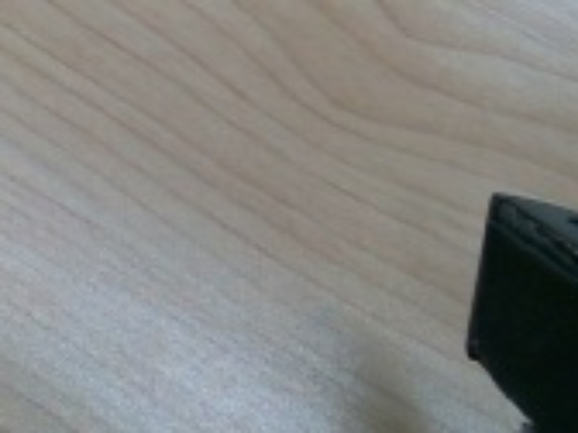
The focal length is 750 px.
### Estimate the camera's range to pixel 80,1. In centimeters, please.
14.9 cm

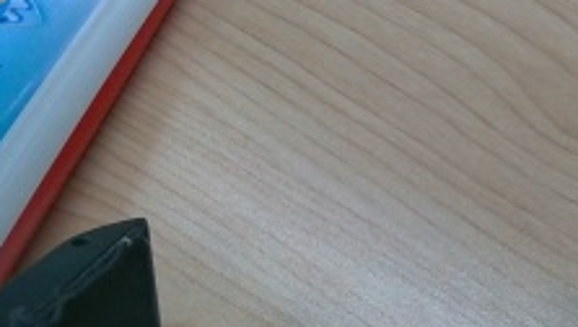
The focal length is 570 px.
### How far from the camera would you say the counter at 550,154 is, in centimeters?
12.9 cm

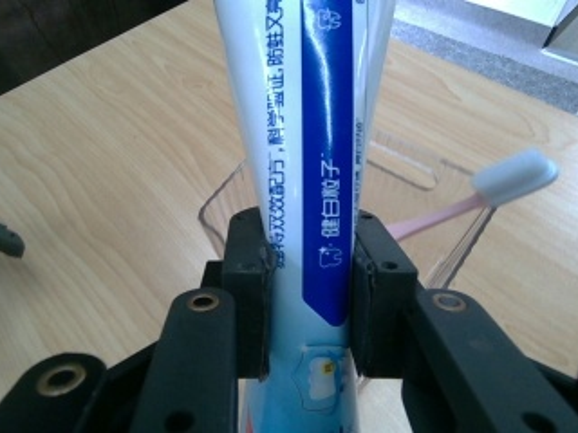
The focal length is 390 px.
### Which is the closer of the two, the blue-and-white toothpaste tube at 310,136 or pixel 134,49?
the blue-and-white toothpaste tube at 310,136

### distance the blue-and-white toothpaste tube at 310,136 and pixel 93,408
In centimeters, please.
5.7 cm

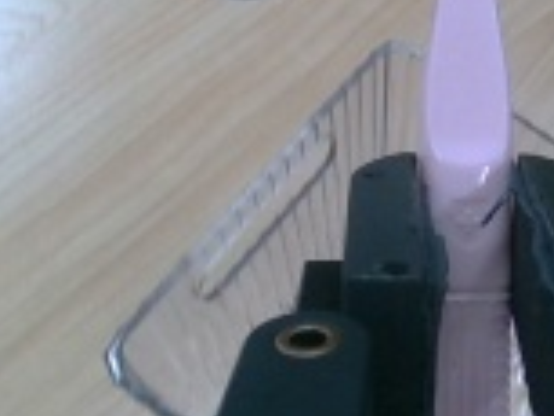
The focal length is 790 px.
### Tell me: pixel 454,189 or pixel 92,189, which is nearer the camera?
pixel 454,189

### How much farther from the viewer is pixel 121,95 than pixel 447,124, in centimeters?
25.1 cm

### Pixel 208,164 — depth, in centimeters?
33.0 cm

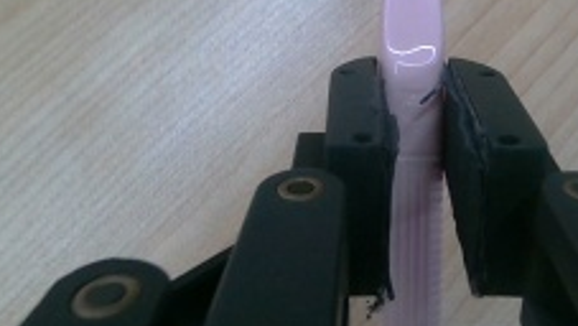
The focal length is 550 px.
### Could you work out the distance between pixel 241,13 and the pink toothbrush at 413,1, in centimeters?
7.6 cm

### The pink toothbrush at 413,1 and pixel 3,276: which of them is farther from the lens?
pixel 3,276

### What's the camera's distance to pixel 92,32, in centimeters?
16.6 cm

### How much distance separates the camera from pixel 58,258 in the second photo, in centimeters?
7.9 cm

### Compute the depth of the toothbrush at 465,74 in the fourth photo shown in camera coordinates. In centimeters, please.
10.3 cm

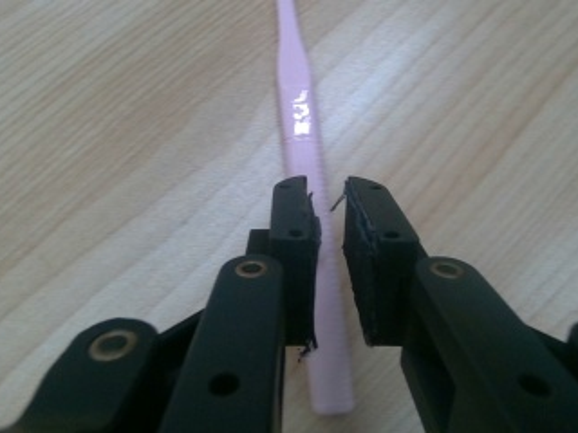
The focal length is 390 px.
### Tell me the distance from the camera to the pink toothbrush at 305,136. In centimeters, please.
13.6 cm

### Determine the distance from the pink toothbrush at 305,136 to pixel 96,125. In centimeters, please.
7.2 cm

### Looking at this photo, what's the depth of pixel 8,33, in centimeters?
14.2 cm

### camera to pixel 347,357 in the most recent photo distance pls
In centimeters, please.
12.3 cm

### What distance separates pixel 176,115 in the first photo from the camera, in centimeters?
14.1 cm

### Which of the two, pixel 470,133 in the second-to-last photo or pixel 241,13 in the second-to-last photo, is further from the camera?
pixel 241,13 in the second-to-last photo

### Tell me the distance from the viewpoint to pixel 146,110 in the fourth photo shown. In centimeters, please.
34.7 cm

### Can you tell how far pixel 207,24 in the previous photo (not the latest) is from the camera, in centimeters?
16.5 cm

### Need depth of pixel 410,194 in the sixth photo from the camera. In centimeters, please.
13.3 cm

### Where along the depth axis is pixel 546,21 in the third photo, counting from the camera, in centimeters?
136.2 cm

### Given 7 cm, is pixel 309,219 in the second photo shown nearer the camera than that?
no

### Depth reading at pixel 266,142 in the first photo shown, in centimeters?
14.2 cm

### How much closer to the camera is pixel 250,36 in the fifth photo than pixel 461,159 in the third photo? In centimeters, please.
17.6 cm

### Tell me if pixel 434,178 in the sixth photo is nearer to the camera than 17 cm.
yes

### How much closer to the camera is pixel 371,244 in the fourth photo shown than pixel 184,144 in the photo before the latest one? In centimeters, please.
7.9 cm

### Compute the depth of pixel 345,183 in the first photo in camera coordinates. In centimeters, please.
14.1 cm

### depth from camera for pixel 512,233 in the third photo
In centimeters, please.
29.7 cm

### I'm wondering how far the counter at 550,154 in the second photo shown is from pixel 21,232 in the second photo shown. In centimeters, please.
11.7 cm

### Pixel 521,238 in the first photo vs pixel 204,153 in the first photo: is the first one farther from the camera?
no

